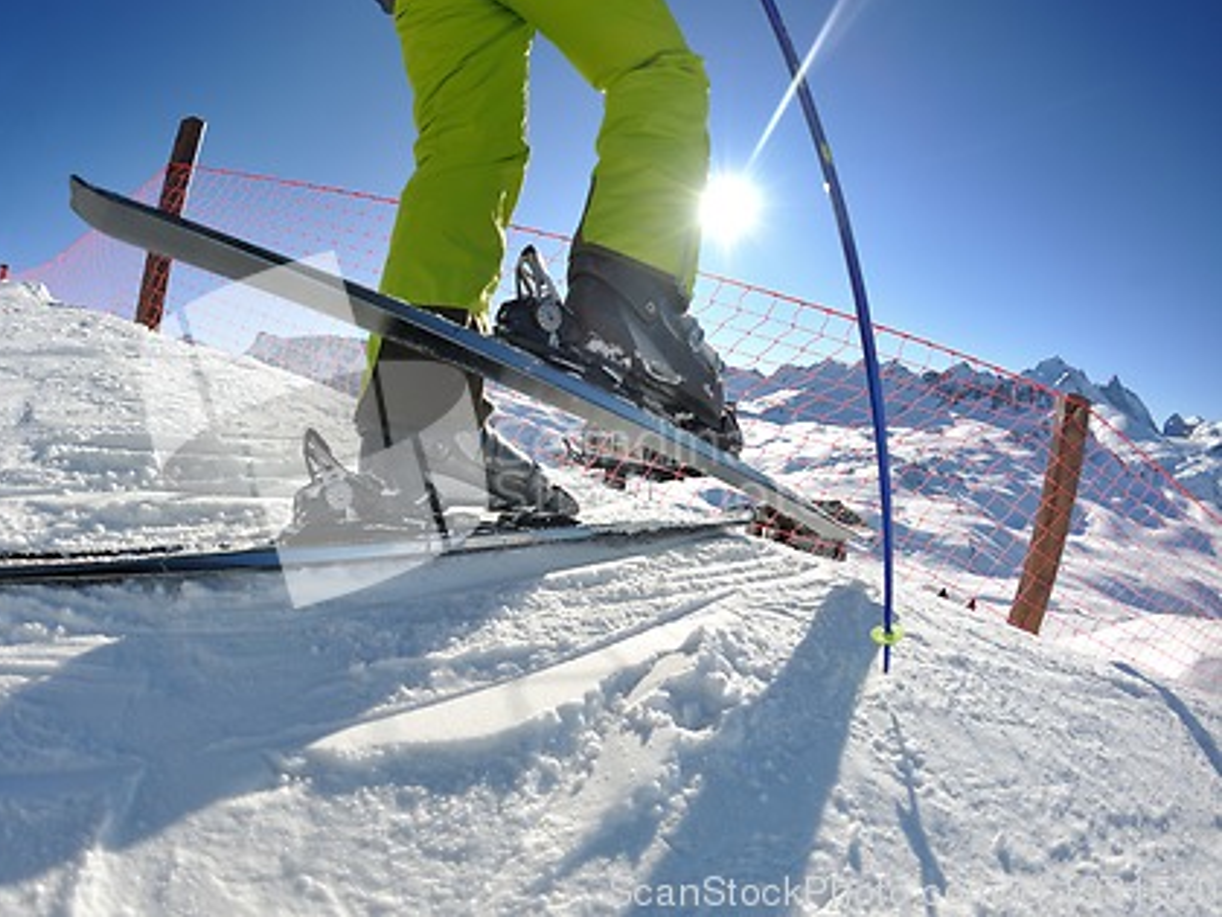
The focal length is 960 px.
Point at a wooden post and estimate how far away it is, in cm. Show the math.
Position in the image: (1051, 513)
Edge pixels: (1025, 630), (1080, 397)
Size in pixels = √((1080 - 1025)² + (630 - 397)²) = 239 px
True size ≈ 105.2 cm
Distance from the camera = focal length · true size / size in pixels = 960 · 105.2 / 239 = 422.6 cm
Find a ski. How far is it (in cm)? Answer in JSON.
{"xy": [292, 554], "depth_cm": 151.3}
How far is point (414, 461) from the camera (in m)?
1.721
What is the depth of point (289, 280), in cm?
147.1
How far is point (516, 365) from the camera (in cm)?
159.6
